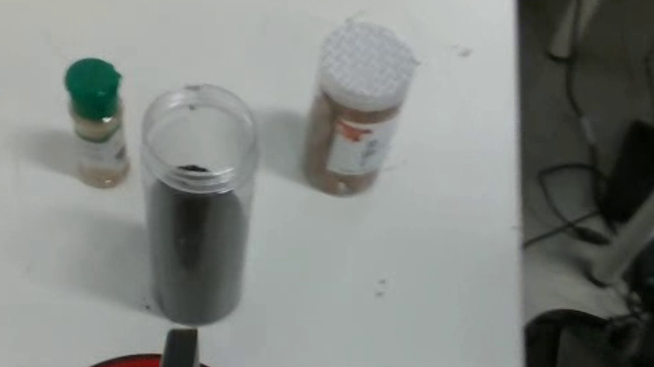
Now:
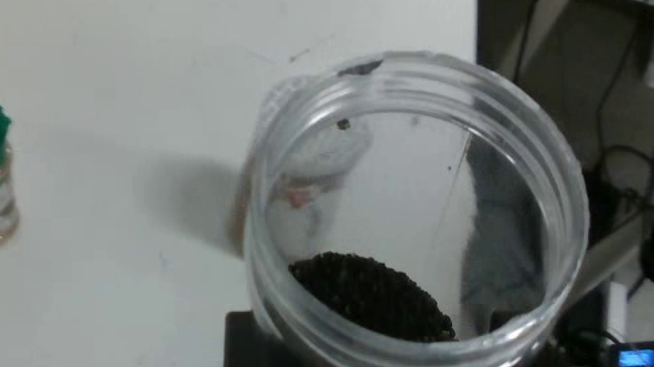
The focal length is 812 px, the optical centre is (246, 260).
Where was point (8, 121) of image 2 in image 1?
[119, 76]
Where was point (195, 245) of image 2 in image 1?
[273, 178]
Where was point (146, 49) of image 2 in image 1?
[222, 20]
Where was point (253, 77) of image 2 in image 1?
[316, 37]
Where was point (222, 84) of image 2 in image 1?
[289, 45]
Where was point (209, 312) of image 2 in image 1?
[288, 232]
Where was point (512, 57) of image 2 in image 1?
[567, 23]
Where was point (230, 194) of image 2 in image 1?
[301, 135]
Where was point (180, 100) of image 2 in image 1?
[254, 60]
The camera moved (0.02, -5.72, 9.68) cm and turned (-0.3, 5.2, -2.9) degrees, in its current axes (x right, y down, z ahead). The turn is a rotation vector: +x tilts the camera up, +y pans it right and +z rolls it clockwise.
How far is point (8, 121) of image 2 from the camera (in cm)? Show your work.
In image 1: (119, 76)
Lens distortion: small
With the camera's turn undone = (119, 76) rotated by (0.3, -5.2, 2.9) degrees = (52, 60)
Disparity in y = 60 - 121 = -61 px
Pixels from centre = 60 - 260 = -200 px
Depth = (focal length * move down - pixels from centre * move ahead) / disparity = (812 * (-5.72) - (-200) * 9.68) / (-61) = (-4644.64 - (-1936)) / (-61) = -2708.64 / (-61) = 44.4 cm
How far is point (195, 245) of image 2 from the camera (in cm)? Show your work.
In image 1: (273, 178)
Lens distortion: small
With the camera's turn undone = (273, 178) rotated by (0.3, -5.2, 2.9) degrees = (204, 173)
Disparity in y = 173 - 245 = -72 px
Pixels from centre = 173 - 260 = -87 px
Depth = (focal length * move down - pixels from centre * move ahead) / disparity = (812 * (-5.72) - (-87) * 9.68) / (-72) = (-4644.64 - (-842.16)) / (-72) = -3802.48 / (-72) = 52.8 cm
